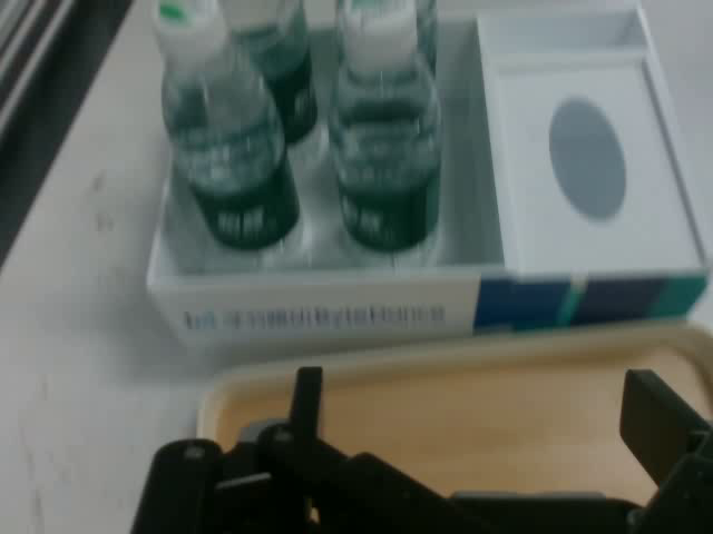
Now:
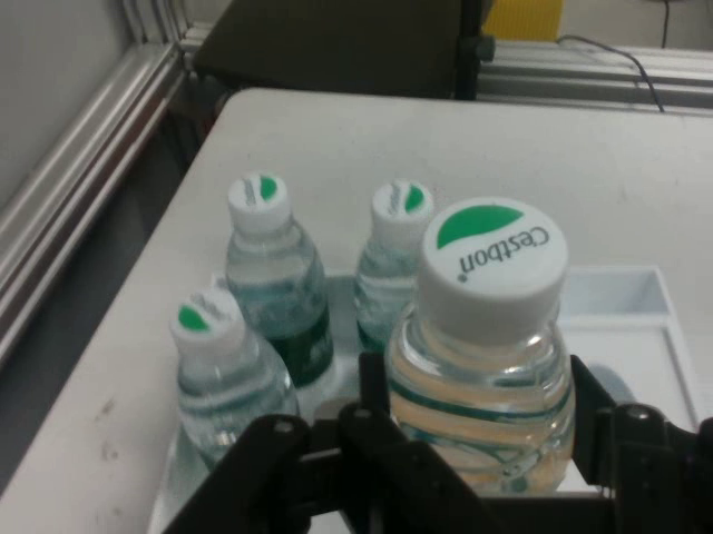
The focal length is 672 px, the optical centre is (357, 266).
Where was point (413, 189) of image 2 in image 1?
out of view
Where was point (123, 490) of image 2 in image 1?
[120, 253]
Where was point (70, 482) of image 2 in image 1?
[68, 249]
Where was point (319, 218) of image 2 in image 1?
out of view
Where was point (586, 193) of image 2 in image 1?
out of view
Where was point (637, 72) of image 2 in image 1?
out of view
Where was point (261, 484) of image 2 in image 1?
on the gripper
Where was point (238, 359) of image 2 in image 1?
[222, 67]
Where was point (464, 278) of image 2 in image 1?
out of view
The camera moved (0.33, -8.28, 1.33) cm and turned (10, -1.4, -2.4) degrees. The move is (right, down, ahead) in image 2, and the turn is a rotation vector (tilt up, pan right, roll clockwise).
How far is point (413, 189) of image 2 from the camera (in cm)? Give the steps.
In image 1: out of view, so can't triangulate
Depth ≈ 34.2 cm
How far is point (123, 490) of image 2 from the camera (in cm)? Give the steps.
In image 1: (120, 253)
Lens distortion: small
With the camera's turn undone = (120, 253) rotated by (-10, 1.4, 2.4) degrees = (134, 361)
Parallax in y = 361 − 490 = -129 px
Pixels from centre = 361 − 266 = 95 px
Depth = (focal length × move down − pixels from centre × move ahead) ÷ parallax = (672 × (-8.28) − 95 × 1.33) ÷ (-129) = (-5564.16 − 126.35) ÷ (-129) = -5690.51 ÷ (-129) = 44.1 cm
